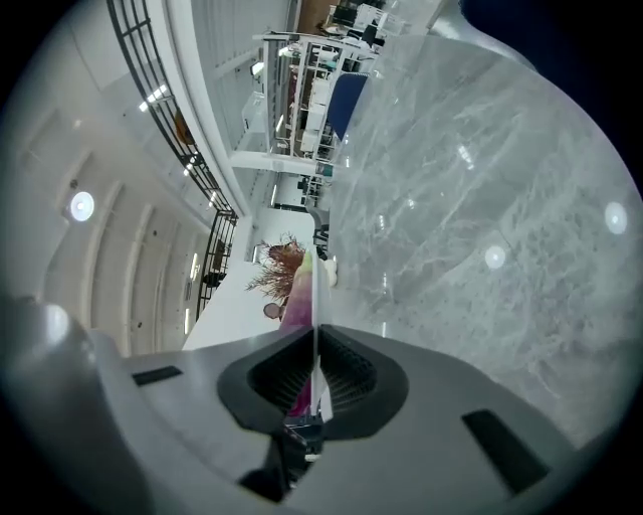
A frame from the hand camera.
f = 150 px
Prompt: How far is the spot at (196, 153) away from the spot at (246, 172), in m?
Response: about 1.47 meters

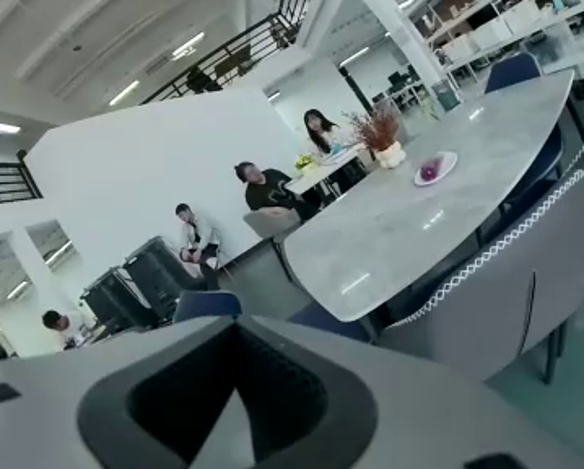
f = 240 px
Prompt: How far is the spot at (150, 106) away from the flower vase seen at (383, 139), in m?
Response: about 3.55 meters

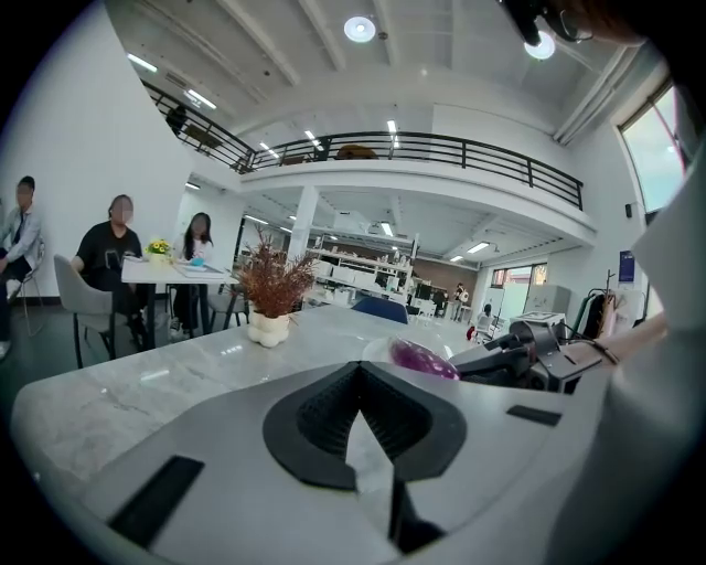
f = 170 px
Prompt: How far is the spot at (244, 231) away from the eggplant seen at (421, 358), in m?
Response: about 7.58 meters

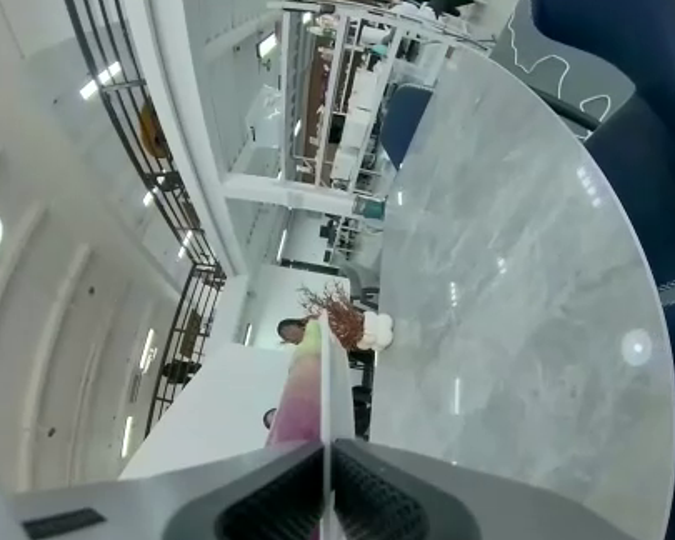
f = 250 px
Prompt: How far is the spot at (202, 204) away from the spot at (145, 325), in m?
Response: about 5.77 meters

